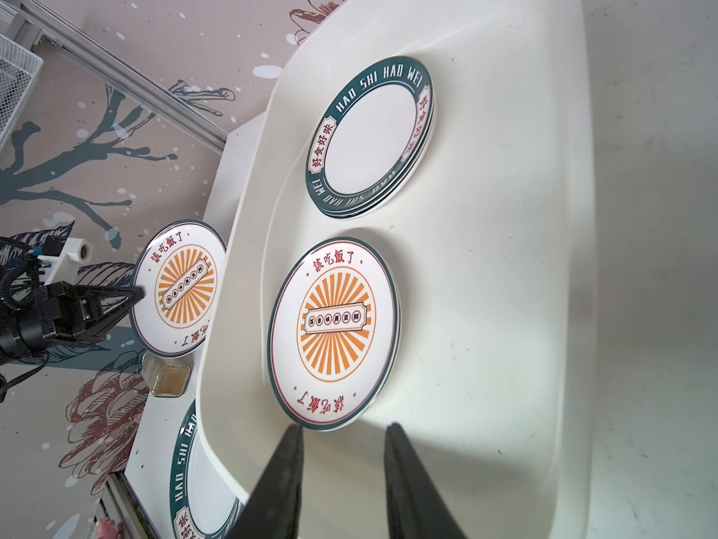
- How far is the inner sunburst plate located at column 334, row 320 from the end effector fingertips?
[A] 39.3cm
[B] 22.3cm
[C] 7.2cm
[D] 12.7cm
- B
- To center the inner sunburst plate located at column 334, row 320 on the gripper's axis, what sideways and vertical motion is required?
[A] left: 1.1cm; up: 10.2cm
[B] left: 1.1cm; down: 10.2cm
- B
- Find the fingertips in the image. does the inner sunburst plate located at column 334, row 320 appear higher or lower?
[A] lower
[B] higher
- B
